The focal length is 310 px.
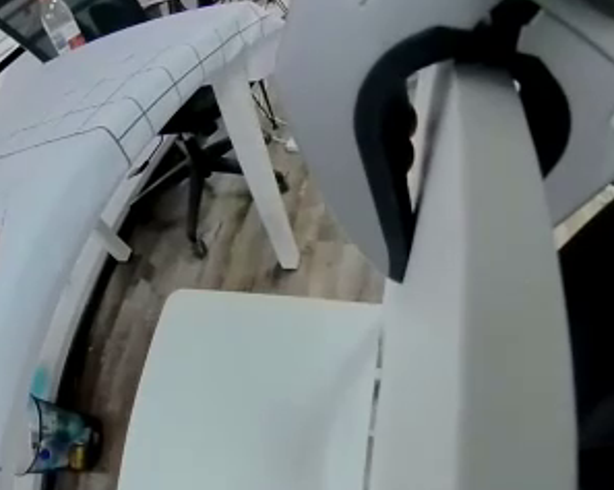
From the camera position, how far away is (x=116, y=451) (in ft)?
2.678

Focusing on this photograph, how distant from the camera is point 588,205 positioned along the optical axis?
3.466 feet

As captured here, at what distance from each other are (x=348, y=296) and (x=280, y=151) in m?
0.787

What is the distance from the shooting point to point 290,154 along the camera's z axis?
1.439 m

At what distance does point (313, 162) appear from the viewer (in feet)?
0.315

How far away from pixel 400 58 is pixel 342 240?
1.046 meters

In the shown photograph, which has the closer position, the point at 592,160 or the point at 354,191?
the point at 592,160

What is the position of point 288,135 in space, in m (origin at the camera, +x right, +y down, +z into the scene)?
(-0.095, -0.507, 1.527)

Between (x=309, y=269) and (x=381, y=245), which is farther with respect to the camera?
(x=309, y=269)

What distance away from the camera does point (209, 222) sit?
50.07 inches

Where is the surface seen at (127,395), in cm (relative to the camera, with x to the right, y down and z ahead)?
(-61.0, 44.0, 92.2)

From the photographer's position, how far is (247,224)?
48.40 inches

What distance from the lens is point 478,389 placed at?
0.044 m

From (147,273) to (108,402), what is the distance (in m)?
0.469

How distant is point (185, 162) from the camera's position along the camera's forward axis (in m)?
1.295

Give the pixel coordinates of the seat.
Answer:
[247,402]

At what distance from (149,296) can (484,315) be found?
123.8 centimetres
